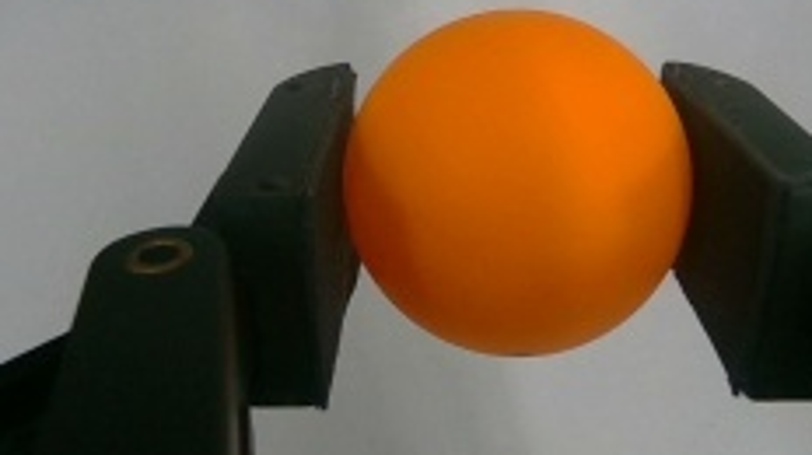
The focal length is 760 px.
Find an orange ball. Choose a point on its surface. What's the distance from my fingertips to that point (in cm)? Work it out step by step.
Where the fingertips would meet: at (513, 201), depth ~ 11.2 cm
Orange ball: at (519, 169), depth ~ 8.5 cm
Forward = object depth - fingertip depth = 8.5 - 11.2 = -2.7 cm
Right of the fingertips ~ -0.1 cm
Down from the fingertips ~ -0.6 cm
Distance = sqrt(forward**2 + right**2 + down**2) = sqrt((-2.7)**2 + (-0.1)**2 + (-0.6)**2) = 2.8 cm
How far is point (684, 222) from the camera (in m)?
0.10
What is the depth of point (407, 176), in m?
0.09
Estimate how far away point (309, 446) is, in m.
0.22
